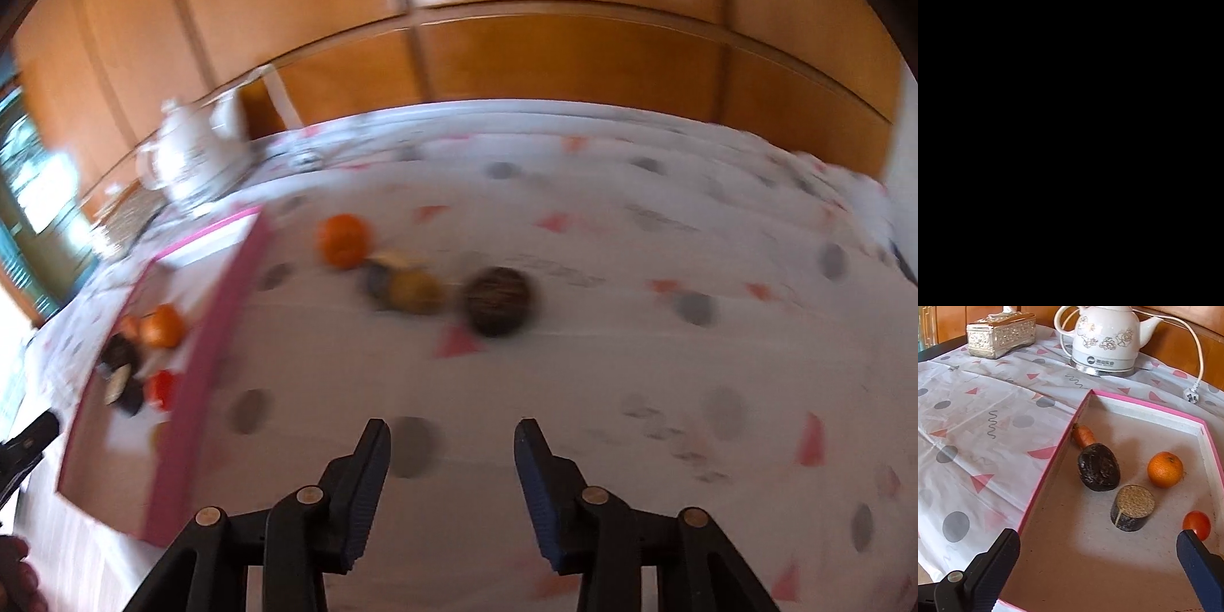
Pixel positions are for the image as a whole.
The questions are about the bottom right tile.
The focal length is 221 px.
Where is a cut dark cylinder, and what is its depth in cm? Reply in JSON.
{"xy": [1133, 512], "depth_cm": 17.7}
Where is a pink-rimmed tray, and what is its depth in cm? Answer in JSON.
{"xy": [1105, 572], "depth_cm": 16.3}
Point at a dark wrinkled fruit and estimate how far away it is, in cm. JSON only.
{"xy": [1098, 466], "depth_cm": 20.4}
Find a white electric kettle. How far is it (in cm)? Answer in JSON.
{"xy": [1106, 341], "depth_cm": 38.1}
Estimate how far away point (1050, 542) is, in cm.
17.4
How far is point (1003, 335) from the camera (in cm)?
43.5
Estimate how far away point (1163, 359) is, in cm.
50.1
